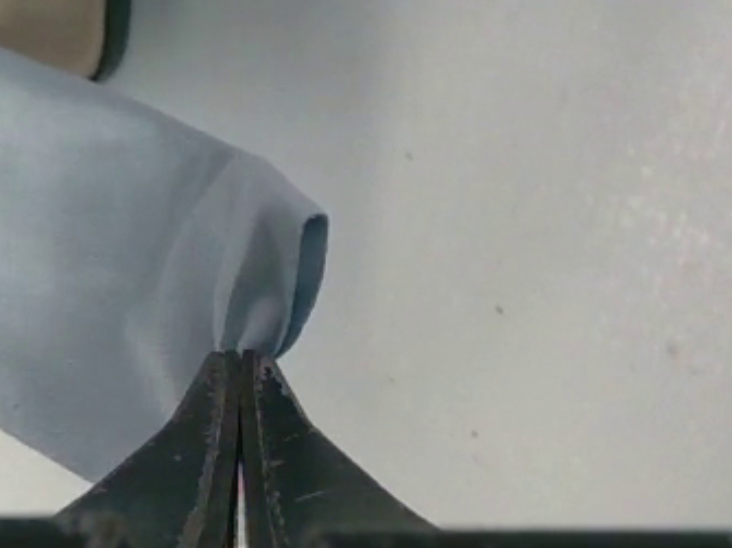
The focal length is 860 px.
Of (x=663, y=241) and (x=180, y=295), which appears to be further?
(x=663, y=241)

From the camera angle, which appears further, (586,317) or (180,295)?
(586,317)

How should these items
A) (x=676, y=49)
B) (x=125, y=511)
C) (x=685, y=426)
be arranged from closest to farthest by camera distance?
(x=125, y=511), (x=676, y=49), (x=685, y=426)

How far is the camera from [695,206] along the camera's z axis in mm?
195

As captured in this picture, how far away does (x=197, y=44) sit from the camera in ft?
0.64

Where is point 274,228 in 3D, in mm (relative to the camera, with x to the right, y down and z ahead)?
(-15, -7, 135)

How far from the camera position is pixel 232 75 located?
196 millimetres

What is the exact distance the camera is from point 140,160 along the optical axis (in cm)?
13.1

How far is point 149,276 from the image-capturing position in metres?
0.14

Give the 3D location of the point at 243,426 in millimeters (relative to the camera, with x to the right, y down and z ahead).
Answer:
(-16, 19, 108)

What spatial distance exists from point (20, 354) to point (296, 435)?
6.7 centimetres

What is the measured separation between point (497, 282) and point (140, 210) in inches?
3.83

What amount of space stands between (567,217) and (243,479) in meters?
0.13

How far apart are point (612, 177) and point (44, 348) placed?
0.12m

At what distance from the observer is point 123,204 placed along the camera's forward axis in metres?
0.13

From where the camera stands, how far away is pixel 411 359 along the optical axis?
213mm

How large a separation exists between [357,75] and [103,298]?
3.28 inches

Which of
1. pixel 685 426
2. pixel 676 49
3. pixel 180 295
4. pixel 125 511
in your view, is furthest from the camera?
pixel 685 426

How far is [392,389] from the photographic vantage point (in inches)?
8.49

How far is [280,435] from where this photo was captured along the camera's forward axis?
0.342 feet

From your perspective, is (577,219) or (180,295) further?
(577,219)

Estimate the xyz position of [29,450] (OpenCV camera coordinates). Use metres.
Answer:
(-0.097, 0.051, 0.234)
